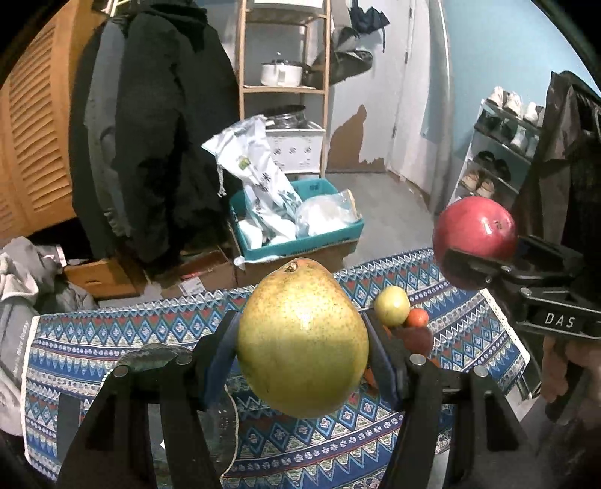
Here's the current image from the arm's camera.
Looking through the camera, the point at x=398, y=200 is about 152.6 centimetres away.
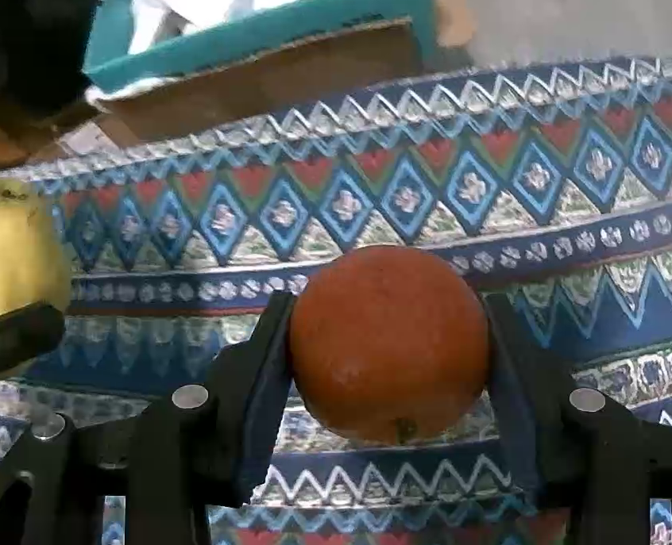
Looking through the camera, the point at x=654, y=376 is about 20.1 centimetres away.
